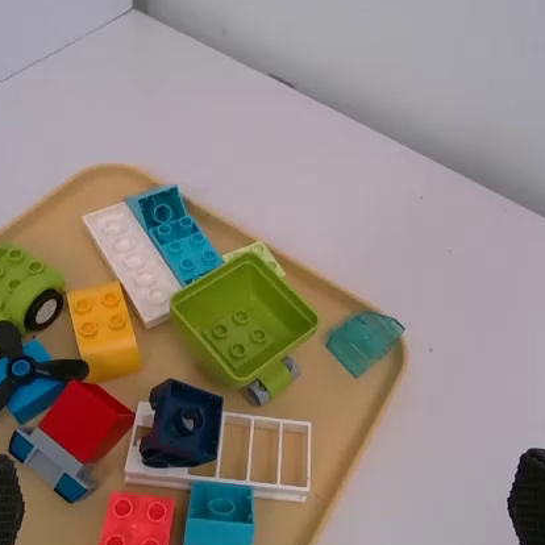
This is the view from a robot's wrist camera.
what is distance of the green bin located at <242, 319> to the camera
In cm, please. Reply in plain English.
Depth: 31.3 centimetres.
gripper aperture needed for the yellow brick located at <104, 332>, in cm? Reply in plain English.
About 3.3 centimetres.
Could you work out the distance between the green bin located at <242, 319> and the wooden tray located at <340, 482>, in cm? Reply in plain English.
roughly 10.9 centimetres
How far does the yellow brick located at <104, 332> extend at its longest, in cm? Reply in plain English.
My estimate is 5.7 centimetres.
